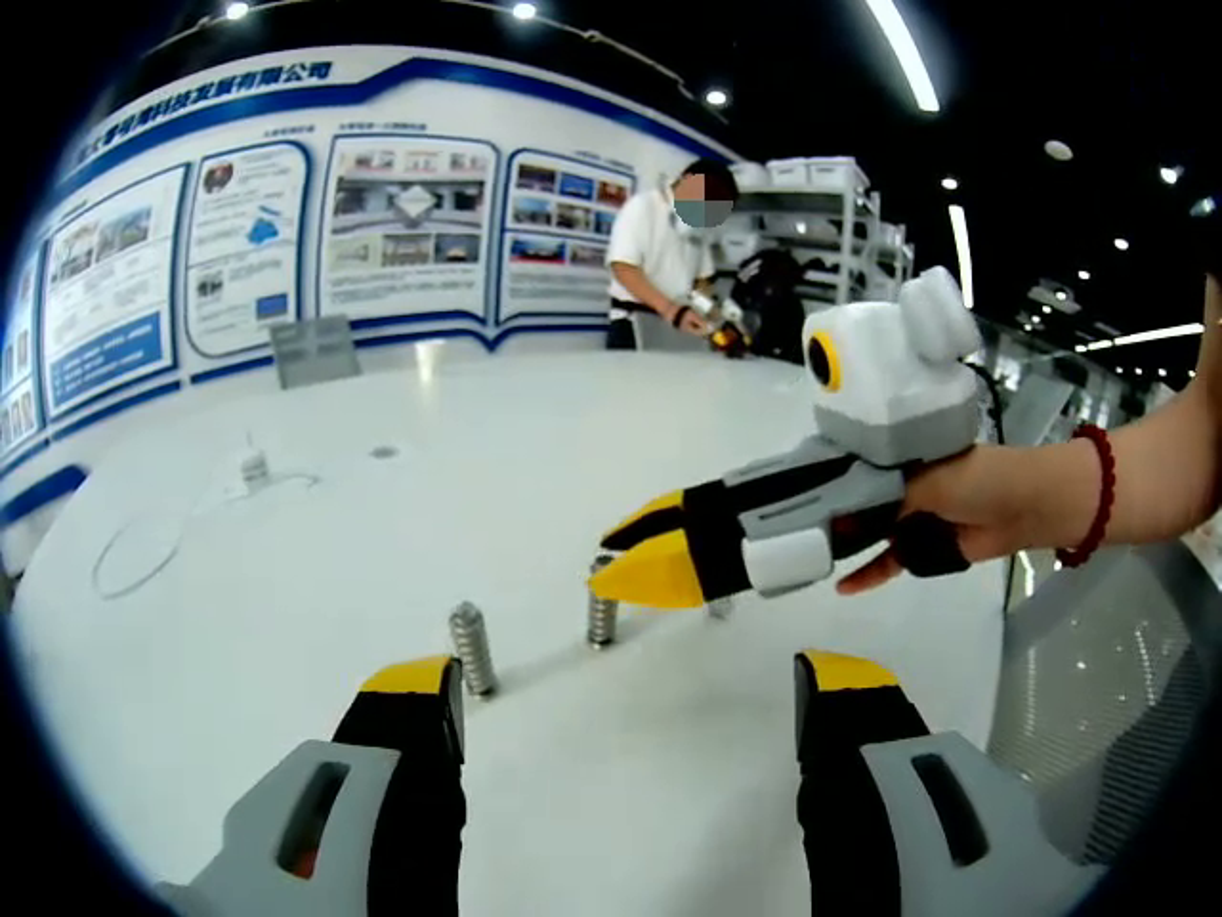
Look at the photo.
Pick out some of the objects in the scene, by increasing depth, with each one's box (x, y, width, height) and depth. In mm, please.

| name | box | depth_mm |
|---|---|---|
| metal spring | [449, 602, 49, 95] | 152 |
| metal spring | [586, 554, 33, 96] | 205 |
| white storage bin | [808, 157, 61, 36] | 1622 |
| white storage bin | [768, 159, 42, 28] | 1920 |
| white storage bin | [729, 162, 42, 29] | 2075 |
| black backpack | [731, 248, 75, 115] | 2129 |
| white storage bin | [720, 231, 42, 36] | 2415 |

